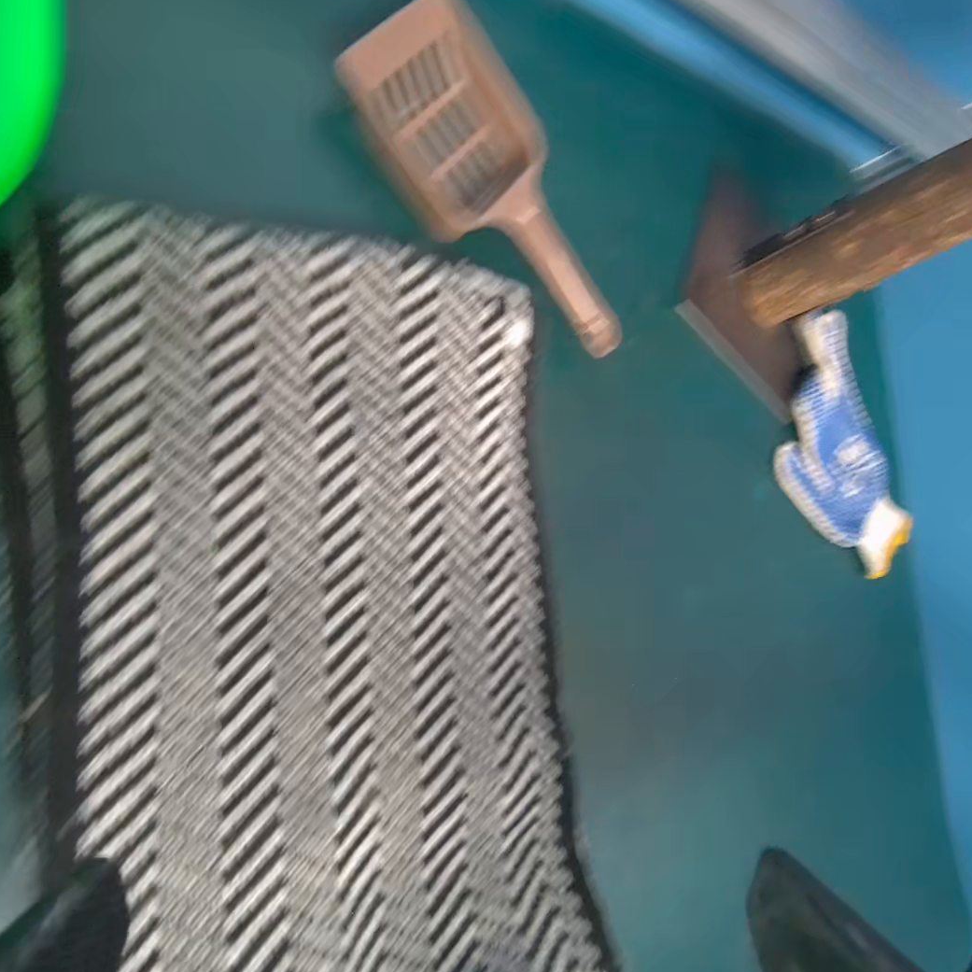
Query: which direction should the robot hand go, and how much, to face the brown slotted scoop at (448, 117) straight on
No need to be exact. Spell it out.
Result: Right: one centimetre; up: ten centimetres.
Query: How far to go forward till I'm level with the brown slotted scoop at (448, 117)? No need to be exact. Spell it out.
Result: Thirty-one centimetres.
